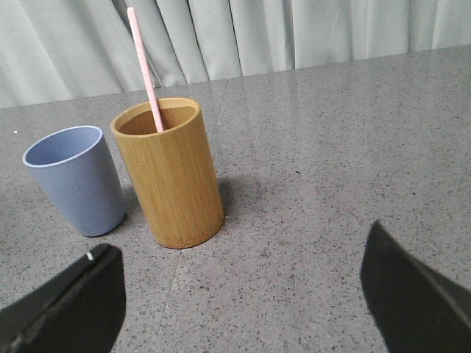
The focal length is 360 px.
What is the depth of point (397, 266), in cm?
9.3
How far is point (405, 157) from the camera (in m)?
0.432
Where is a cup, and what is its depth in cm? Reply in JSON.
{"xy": [71, 165], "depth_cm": 33.8}
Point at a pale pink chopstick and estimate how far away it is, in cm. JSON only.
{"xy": [131, 14], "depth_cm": 33.0}
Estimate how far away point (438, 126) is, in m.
0.477
